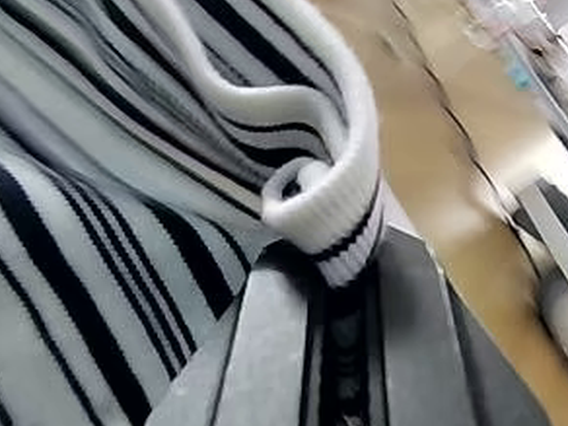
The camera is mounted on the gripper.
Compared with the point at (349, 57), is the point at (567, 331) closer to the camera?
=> No.
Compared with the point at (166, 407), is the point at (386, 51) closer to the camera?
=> No.
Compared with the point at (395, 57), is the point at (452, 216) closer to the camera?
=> Yes.
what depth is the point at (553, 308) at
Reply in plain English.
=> About 574mm.
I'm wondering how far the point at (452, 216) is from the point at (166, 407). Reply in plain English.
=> Approximately 532mm.
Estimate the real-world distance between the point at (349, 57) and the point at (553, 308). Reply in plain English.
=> 569mm
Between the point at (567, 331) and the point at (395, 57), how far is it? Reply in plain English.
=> Roughly 390mm in a straight line.
